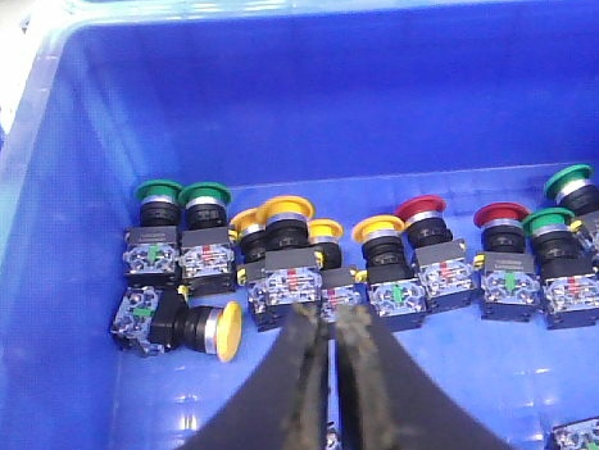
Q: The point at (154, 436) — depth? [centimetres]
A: 39.2 centimetres
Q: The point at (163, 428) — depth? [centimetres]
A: 39.5 centimetres
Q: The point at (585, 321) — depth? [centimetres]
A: 40.8 centimetres
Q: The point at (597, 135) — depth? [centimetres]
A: 47.3 centimetres
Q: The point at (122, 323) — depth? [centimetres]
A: 40.6 centimetres
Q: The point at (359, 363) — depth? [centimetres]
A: 9.1 centimetres
